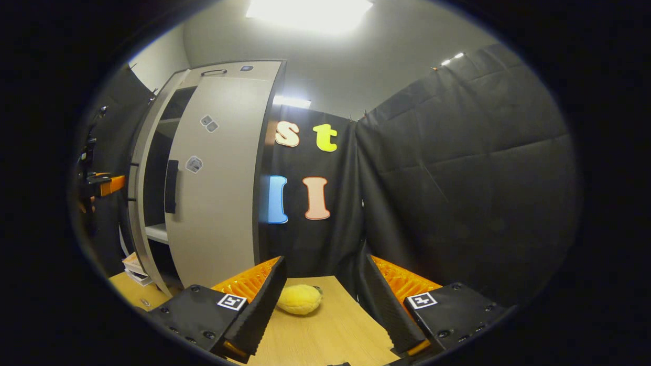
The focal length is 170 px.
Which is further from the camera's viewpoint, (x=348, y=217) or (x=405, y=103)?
(x=348, y=217)

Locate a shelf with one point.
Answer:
[156,233]

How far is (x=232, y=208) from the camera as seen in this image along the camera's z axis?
0.342 m

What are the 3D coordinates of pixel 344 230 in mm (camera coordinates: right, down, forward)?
(120, 335, 1000)

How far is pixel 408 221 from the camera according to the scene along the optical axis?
0.708m

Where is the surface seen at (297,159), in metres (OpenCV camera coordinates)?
(-0.163, -0.158, 0.978)

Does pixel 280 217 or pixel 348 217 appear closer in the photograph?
pixel 280 217

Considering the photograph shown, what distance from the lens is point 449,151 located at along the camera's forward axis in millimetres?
531

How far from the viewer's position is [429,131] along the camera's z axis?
0.625 meters

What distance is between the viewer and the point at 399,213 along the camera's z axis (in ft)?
2.526

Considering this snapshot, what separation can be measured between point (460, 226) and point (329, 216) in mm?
729

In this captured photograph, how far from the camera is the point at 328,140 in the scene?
44.14 inches

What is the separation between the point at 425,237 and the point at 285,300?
0.646 metres

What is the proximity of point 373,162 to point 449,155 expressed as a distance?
1.661 ft

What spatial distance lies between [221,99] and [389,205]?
0.905 meters

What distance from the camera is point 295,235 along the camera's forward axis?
0.892 metres

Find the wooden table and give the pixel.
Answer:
[324,341]

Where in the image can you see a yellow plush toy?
[299,300]

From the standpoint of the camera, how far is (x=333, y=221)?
1001 millimetres

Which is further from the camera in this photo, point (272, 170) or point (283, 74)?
point (272, 170)
